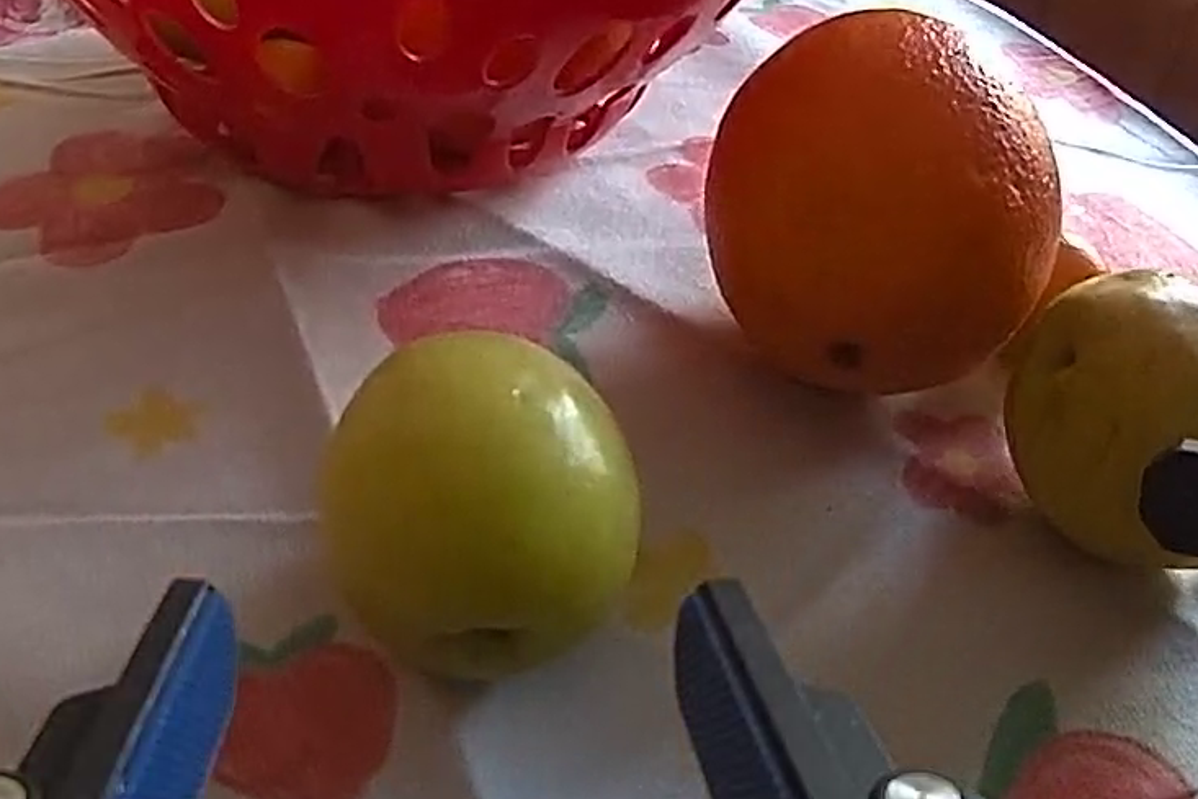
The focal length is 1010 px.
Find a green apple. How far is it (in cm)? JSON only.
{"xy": [482, 499], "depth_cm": 13.6}
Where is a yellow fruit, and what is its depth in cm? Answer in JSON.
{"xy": [1136, 365], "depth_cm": 15.2}
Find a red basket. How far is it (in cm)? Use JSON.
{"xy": [337, 56], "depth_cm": 19.5}
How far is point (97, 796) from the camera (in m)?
0.078
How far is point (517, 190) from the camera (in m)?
0.269
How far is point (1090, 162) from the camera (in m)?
0.315
